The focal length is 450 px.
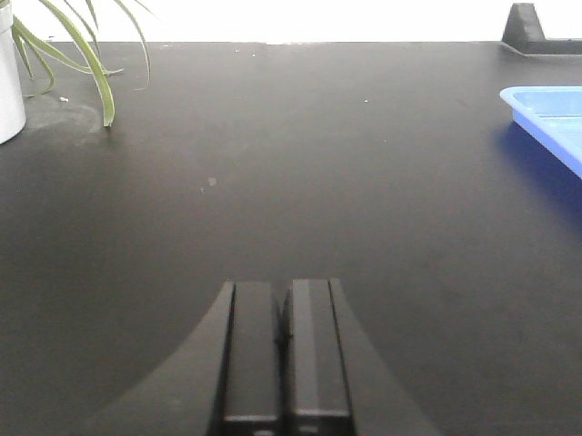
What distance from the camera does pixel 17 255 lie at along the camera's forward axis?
1.104ft

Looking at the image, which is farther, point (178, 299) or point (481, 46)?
point (481, 46)

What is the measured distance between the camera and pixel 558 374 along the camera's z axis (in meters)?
0.254

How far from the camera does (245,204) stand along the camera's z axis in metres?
0.394

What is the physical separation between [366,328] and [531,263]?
0.481ft

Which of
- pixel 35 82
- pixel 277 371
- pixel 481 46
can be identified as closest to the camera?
pixel 277 371

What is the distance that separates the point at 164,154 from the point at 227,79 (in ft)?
0.785

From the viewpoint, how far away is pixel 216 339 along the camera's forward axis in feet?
0.297

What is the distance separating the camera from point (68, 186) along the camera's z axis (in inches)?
16.38

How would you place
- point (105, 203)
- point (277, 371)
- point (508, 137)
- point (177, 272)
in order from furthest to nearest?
point (508, 137), point (105, 203), point (177, 272), point (277, 371)

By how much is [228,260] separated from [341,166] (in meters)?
0.173

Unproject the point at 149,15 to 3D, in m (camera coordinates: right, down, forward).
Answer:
(-0.236, -0.328, 0.811)

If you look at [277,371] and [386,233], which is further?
[386,233]

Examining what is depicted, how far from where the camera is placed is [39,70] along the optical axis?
67.8 centimetres

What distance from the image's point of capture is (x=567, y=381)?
0.250 meters

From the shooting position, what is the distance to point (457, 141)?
0.499m

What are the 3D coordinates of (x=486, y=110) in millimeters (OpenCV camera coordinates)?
(260, -111, 570)

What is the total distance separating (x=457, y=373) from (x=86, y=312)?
22.9cm

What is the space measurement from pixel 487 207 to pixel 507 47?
21.68 inches

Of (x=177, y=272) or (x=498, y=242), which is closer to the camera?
(x=177, y=272)

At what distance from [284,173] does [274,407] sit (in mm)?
367

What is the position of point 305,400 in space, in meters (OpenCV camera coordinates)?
(0.004, 0.034, 0.076)

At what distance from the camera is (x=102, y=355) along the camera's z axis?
0.264 metres
